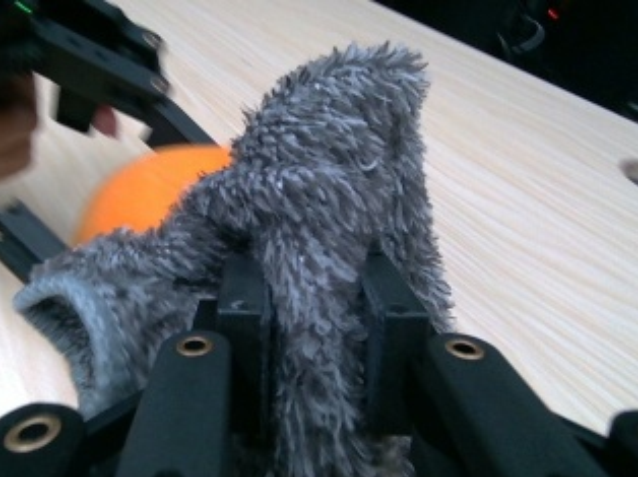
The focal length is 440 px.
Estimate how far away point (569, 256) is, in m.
0.291
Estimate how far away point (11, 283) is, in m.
0.240
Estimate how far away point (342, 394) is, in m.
0.078
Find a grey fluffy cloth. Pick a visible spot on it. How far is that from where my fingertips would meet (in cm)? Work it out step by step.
Where the fingertips would meet: pixel (294, 269), depth ≈ 11.2 cm
Grey fluffy cloth: pixel (317, 193), depth ≈ 8.4 cm
Forward = object depth - fingertip depth = 8.4 - 11.2 = -2.8 cm
Right of the fingertips ≈ 0.2 cm
Down from the fingertips ≈ -1.6 cm
Distance = √(forward² + right² + down²) = √((-2.8)² + 0.2² + (-1.6)²) = 3.2 cm
